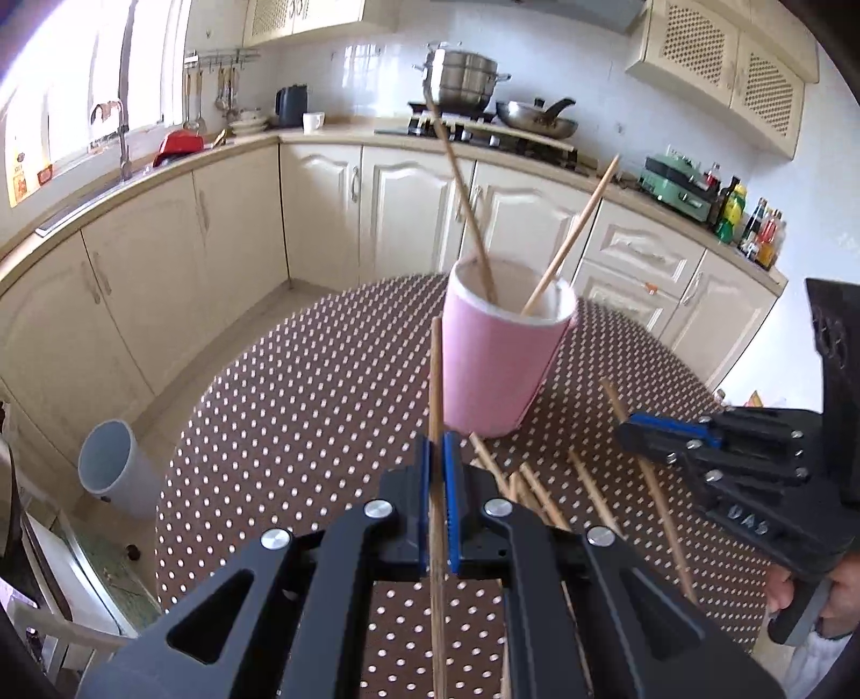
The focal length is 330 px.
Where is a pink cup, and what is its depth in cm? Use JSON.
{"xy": [497, 352], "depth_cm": 18.5}
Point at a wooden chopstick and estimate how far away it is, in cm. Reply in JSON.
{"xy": [565, 248], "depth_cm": 20.4}
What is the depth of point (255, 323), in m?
1.291
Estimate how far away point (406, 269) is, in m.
1.248
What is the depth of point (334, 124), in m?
1.247
